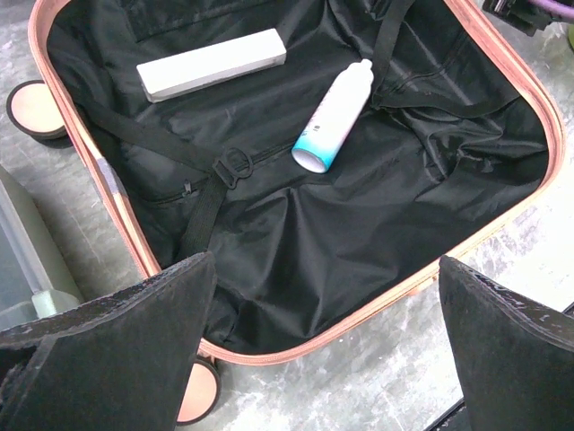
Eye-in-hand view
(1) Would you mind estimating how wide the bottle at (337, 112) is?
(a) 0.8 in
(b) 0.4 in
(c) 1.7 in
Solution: c
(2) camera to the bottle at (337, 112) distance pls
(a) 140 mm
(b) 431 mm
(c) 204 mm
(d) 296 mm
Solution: b
